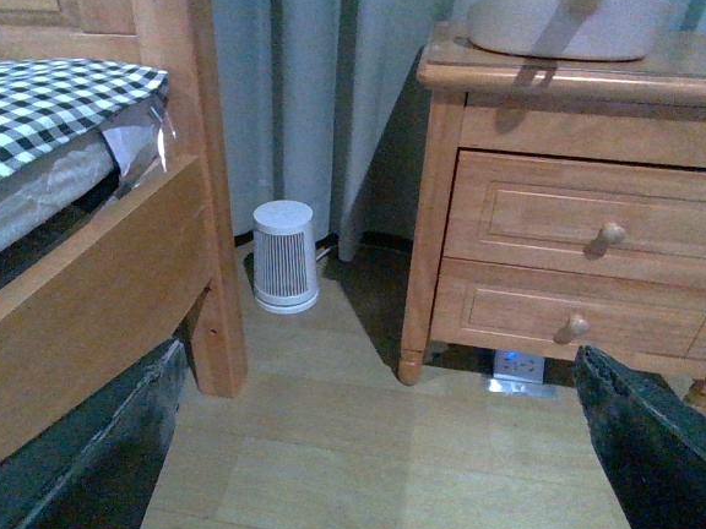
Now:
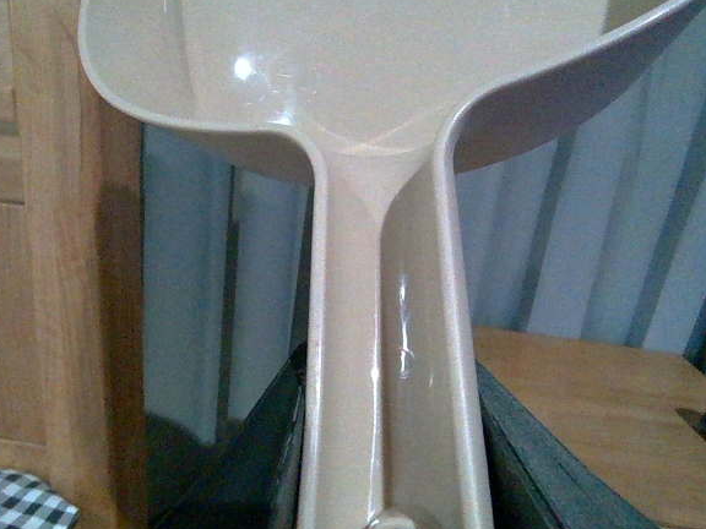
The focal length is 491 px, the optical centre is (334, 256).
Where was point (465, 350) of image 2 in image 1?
moved
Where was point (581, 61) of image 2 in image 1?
moved
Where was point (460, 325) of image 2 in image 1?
moved
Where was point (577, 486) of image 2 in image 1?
on the gripper
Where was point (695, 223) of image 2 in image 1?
out of view
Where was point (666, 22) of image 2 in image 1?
moved
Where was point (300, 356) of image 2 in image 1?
on the gripper
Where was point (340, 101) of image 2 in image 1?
out of view
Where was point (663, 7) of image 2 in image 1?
out of view
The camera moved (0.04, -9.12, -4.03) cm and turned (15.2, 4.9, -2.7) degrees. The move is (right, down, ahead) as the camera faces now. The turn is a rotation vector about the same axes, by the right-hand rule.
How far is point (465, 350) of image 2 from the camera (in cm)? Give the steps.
In image 1: it moved, so can't triangulate
Depth ≈ 7.4 cm
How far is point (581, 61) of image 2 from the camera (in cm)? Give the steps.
In image 1: it moved, so can't triangulate
Depth ≈ 8.9 cm
